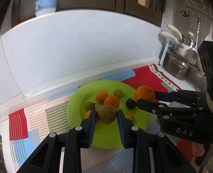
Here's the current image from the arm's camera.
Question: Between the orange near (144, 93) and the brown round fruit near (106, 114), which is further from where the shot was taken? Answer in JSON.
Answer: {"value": "orange"}

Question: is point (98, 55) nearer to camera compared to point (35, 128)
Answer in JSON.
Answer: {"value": false}

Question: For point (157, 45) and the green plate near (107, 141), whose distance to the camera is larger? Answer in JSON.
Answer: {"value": "point (157, 45)"}

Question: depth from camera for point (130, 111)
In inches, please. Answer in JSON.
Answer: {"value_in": 9.1}

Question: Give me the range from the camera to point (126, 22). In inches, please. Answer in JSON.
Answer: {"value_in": 9.3}

